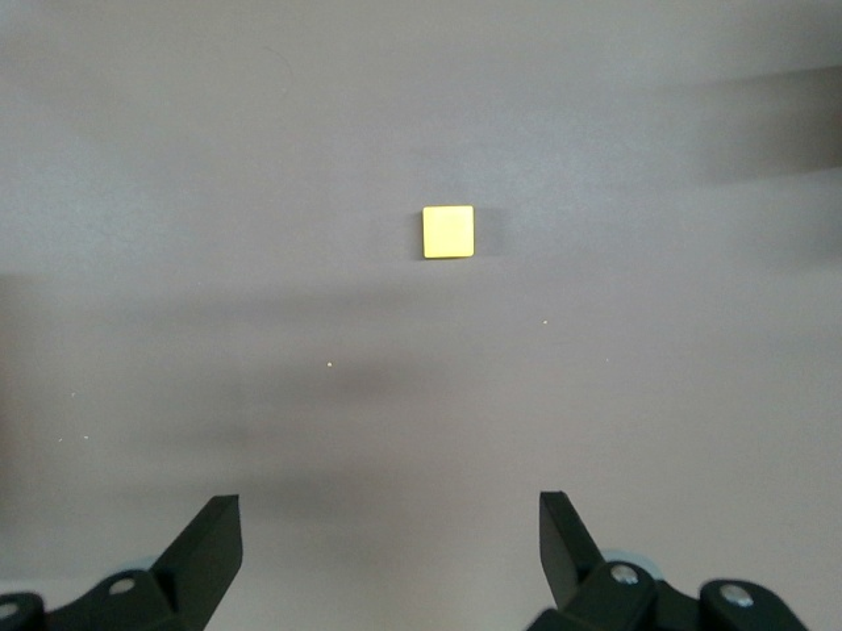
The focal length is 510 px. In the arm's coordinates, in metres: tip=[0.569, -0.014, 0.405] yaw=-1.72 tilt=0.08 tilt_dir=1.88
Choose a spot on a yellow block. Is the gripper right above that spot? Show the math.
Yellow block: at (449, 224)
Spot straight below the gripper: (435, 316)
Gap right in the picture ≈ 0.016 m
Gap up in the picture ≈ 0.100 m
Picture right, in the arm's axes = (cos(yaw), sin(yaw)) = (cos(-1.72), sin(-1.72)) = (-0.149, -0.989)
Picture up, in the arm's axes = (-sin(yaw), cos(yaw)) = (0.989, -0.149)
Move = gap right × picture right + gap up × picture up = 0.016 × (-0.149, -0.989) + 0.100 × (0.989, -0.149) = (0.097, -0.031) m
Target = tip + move = (0.569, -0.014) + (0.097, -0.031) = (0.666, -0.045) m
Distance to move = √(0.097² + (-0.031)²) = 0.102 m
Lined up (within 0.02 m)? 0.102 ≥ 0.02, so no
